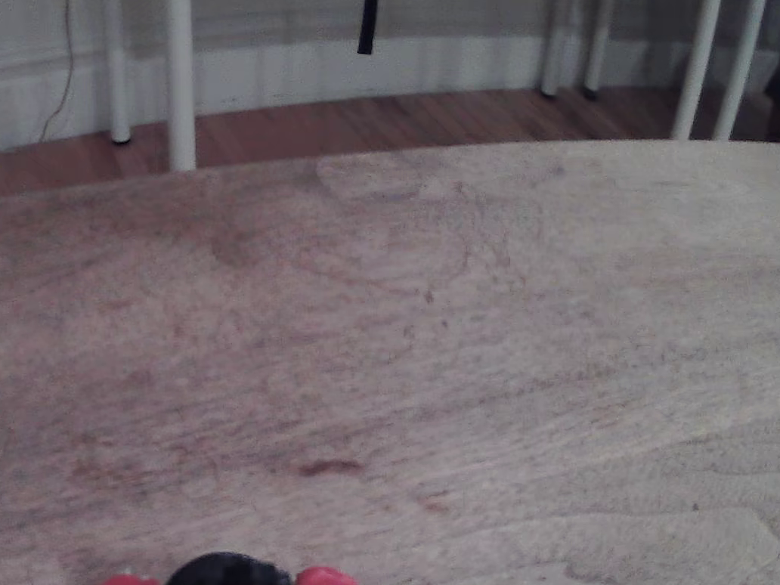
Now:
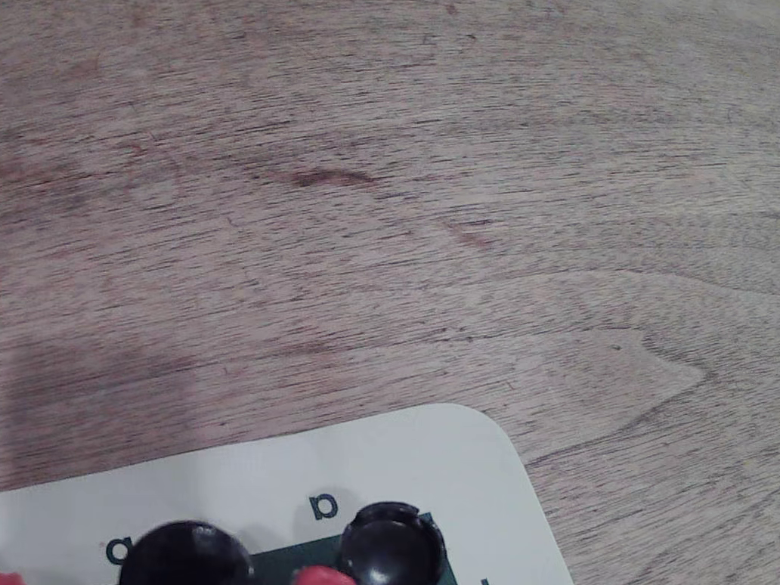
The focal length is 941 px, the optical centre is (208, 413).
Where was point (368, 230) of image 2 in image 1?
[356, 508]
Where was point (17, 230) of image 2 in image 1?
[99, 517]
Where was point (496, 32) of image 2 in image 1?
[464, 315]
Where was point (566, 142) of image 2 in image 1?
[514, 412]
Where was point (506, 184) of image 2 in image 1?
[463, 457]
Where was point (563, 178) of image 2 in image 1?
[509, 445]
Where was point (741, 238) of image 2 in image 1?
[660, 469]
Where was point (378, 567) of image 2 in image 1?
out of view
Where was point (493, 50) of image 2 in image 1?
[460, 333]
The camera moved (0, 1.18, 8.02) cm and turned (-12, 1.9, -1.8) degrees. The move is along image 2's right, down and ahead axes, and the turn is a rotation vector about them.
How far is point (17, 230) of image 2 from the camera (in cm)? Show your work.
In image 1: (99, 517)
Lens distortion: too large to triangulate
Depth ≈ 20.0 cm
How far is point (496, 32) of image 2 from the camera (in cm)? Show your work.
In image 1: (464, 315)
Lens distortion: too large to triangulate
Depth ≈ 25.6 cm
